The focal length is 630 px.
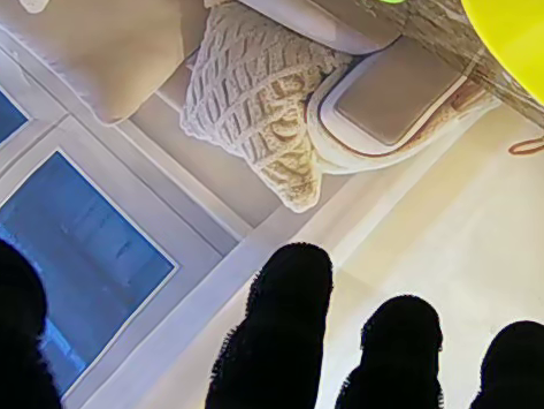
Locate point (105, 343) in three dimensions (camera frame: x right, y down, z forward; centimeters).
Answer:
(-15.6, 13.2, 61.1)

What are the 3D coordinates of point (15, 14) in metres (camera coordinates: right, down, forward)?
(-0.320, -0.239, 0.813)

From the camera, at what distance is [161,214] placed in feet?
2.103

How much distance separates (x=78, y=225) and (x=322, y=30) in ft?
1.065

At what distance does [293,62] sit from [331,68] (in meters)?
0.042

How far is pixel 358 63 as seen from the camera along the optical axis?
63.9cm

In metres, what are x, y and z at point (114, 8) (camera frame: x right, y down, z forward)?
(-0.188, -0.237, 0.774)

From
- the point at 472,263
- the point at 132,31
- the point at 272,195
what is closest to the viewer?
the point at 472,263

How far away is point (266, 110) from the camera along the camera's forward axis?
0.647 m

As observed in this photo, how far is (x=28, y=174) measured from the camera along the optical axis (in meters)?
0.713

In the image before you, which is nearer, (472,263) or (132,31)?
(472,263)

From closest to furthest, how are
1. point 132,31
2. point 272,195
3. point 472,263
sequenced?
point 472,263 → point 272,195 → point 132,31

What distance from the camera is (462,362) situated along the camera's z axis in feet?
1.628

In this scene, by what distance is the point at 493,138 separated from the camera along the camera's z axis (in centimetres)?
55.9

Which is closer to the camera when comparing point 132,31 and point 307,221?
point 307,221

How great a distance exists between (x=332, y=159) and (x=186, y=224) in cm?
15.8

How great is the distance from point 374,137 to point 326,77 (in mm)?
103

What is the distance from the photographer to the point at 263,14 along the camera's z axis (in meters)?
0.710

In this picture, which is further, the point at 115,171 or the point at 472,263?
the point at 115,171

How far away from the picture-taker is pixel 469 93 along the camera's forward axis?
22.77 inches

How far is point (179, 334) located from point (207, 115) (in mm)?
229

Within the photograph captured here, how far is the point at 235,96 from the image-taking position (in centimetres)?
66.9

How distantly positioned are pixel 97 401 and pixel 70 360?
0.054m
